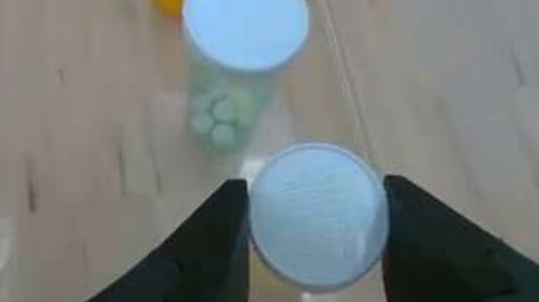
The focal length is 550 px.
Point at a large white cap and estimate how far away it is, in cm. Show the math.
Location: (247, 7)
Endpoints: (183, 16), (308, 16)
Size in pixels = 308 − 183 = 125 px
Physical size ≈ 2.5 cm
Depth = focal length × physical size ÷ size in pixels = 550 × 2.5 ÷ 125 = 11.0 cm
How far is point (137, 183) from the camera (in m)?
0.163
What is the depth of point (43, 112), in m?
0.168
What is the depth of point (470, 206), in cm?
17.1
